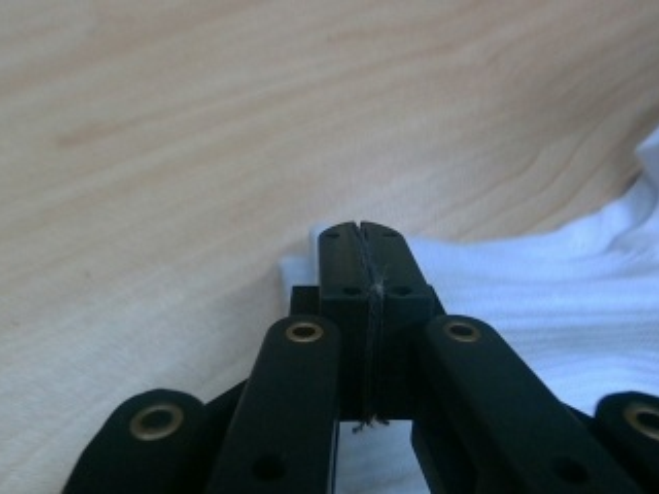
pixel <33, 145> depth - 16 cm
pixel <470, 44> distance to camera - 20 cm
camera depth of pixel <332, 318> - 8 cm
deeper of pixel <388, 392> and pixel <484, 274> - pixel <484, 274>
pixel <196, 369> depth (from camera) - 12 cm
viewer distance to pixel <309, 371> - 6 cm
